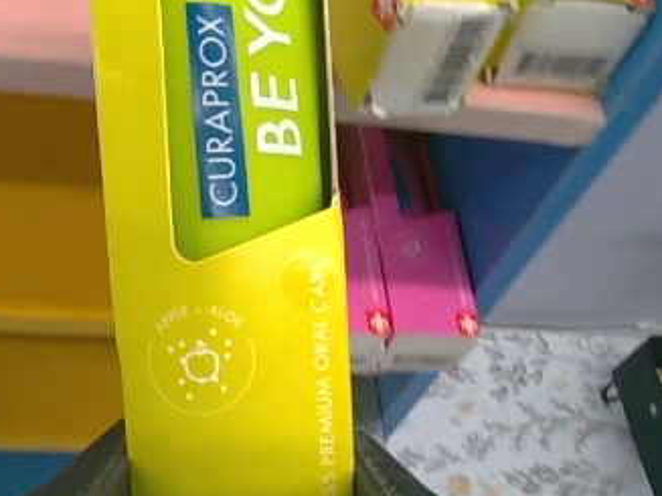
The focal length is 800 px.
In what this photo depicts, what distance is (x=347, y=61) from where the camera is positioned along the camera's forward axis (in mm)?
222

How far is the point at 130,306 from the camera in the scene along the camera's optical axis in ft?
0.37

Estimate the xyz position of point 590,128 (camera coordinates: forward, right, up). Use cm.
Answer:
(25.7, 7.8, 3.6)

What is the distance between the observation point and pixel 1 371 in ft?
1.40

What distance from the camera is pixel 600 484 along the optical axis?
64.6 centimetres

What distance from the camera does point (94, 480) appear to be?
105 mm

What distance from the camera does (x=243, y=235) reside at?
0.12m

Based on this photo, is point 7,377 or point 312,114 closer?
point 312,114

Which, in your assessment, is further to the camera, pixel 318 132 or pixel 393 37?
pixel 393 37

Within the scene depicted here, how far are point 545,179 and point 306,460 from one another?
0.622ft

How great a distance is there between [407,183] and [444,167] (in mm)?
18

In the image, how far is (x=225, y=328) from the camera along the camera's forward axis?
0.12 metres

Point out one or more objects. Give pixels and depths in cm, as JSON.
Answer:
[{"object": "yellow Curaprox box", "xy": [223, 217], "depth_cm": 11.6}]

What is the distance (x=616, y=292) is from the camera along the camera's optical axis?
713 mm

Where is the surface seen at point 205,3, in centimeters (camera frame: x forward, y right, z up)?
(11.7, -1.8, 3.5)

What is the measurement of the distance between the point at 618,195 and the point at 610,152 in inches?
14.40

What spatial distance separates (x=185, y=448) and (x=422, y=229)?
236mm

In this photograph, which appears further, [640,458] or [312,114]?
[640,458]
